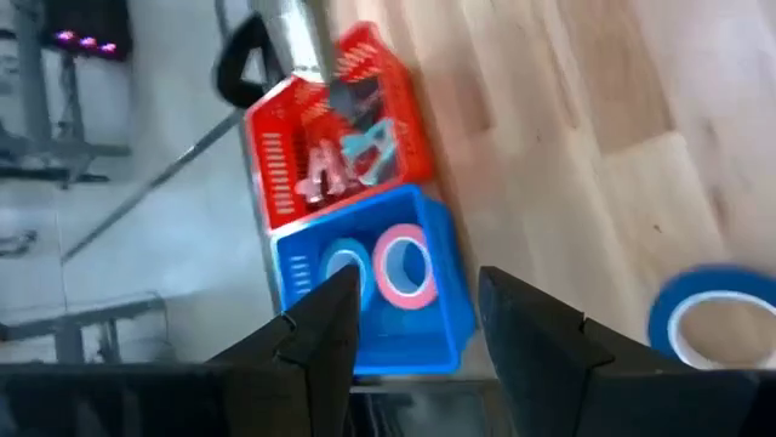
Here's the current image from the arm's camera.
For the fingertips to be even with the blue tape roll at x=715, y=318, the arm must advance seven centimetres.
To face the blue tape roll at x=715, y=318 head-on, the hand should translate fifteen centimetres right and six centimetres down.
